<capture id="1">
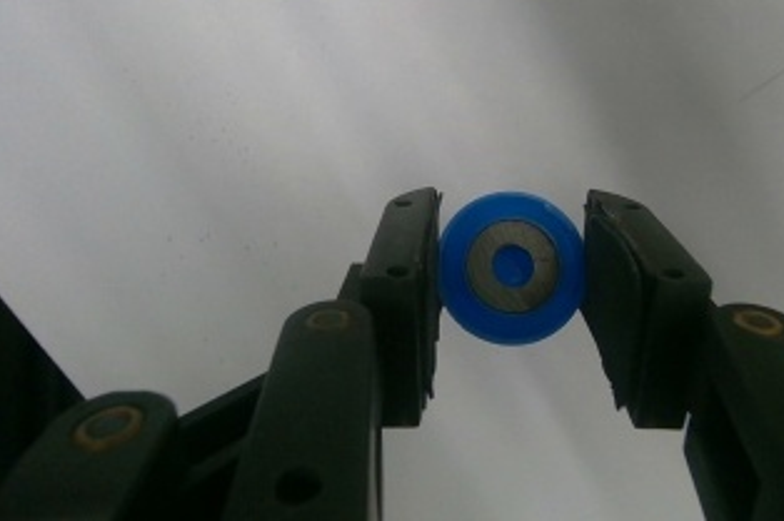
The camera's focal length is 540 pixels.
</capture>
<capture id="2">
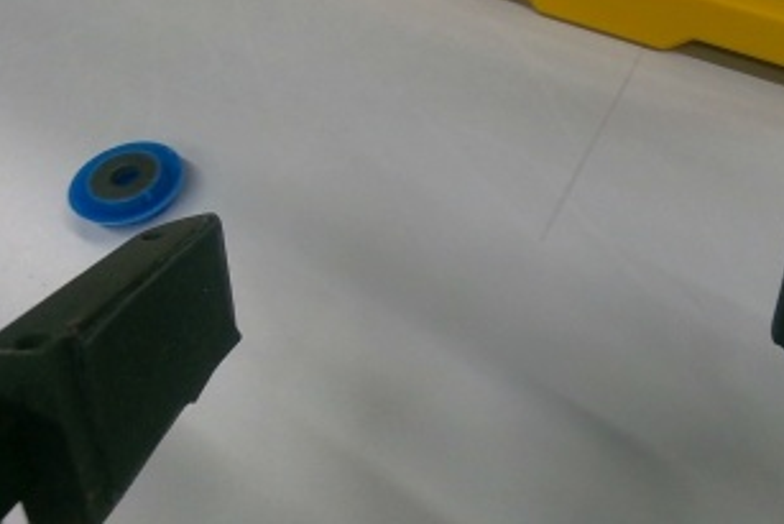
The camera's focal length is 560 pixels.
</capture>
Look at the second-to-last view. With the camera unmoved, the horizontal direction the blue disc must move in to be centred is left.
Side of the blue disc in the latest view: left.
